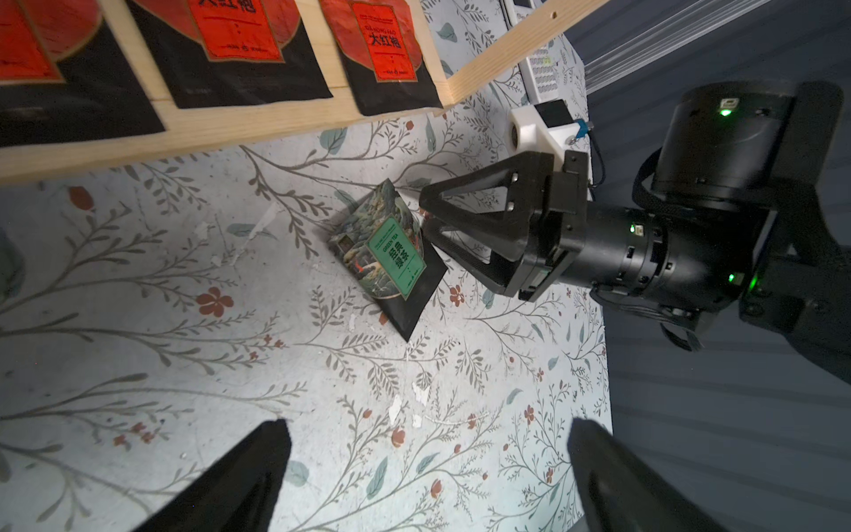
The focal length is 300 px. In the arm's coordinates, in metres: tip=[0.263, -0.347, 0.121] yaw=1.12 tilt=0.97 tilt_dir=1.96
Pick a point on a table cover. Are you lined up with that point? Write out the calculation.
Table cover: at (138, 276)
Where the gripper would land if lowered straight down: (296, 388)
Gap right in the picture ≈ -0.072 m
Gap up in the picture ≈ 0.053 m
Picture right, in the arm's axes = (cos(yaw), sin(yaw)) = (cos(1.12), sin(1.12)) = (0.436, 0.900)
Picture up, in the arm's axes = (-sin(yaw), cos(yaw)) = (-0.900, 0.436)
Move = gap right · picture right + gap up · picture up = -0.072 · (0.436, 0.900) + 0.053 · (-0.900, 0.436) = (-0.079, -0.042) m
Target = tip + move = (0.263, -0.347) + (-0.079, -0.042) = (0.184, -0.389) m
Length of the move = √((-0.079)² + (-0.042)²) = 0.089 m
Lined up (within 0.02 m)? 0.089 ≥ 0.02, so no
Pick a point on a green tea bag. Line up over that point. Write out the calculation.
Green tea bag: at (389, 257)
Where the gripper would land if lowered straight down: (296, 388)
Gap right in the picture ≈ 0.055 m
Gap up in the picture ≈ 0.077 m
Picture right, in the arm's axes = (cos(yaw), sin(yaw)) = (cos(1.12), sin(1.12)) = (0.436, 0.900)
Picture up, in the arm's axes = (-sin(yaw), cos(yaw)) = (-0.900, 0.436)
Move = gap right · picture right + gap up · picture up = 0.055 · (0.436, 0.900) + 0.077 · (-0.900, 0.436) = (-0.045, 0.083) m
Target = tip + move = (0.263, -0.347) + (-0.045, 0.083) = (0.218, -0.264) m
Length of the move = √((-0.045)² + 0.083²) = 0.094 m
Lined up already (within 0.02 m)? 0.094 ≥ 0.02, so no
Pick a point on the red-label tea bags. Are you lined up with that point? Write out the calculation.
Red-label tea bags: at (235, 32)
Where the gripper would land if lowered straight down: (296, 388)
Gap right in the picture ≈ -0.053 m
Gap up in the picture ≈ 0.162 m
Picture right, in the arm's axes = (cos(yaw), sin(yaw)) = (cos(1.12), sin(1.12)) = (0.436, 0.900)
Picture up, in the arm's axes = (-sin(yaw), cos(yaw)) = (-0.900, 0.436)
Move = gap right · picture right + gap up · picture up = -0.053 · (0.436, 0.900) + 0.162 · (-0.900, 0.436) = (-0.169, 0.023) m
Target = tip + move = (0.263, -0.347) + (-0.169, 0.023) = (0.094, -0.324) m
Length of the move = √((-0.169)² + 0.023²) = 0.171 m
Lined up (within 0.02 m)? 0.171 ≥ 0.02, so no
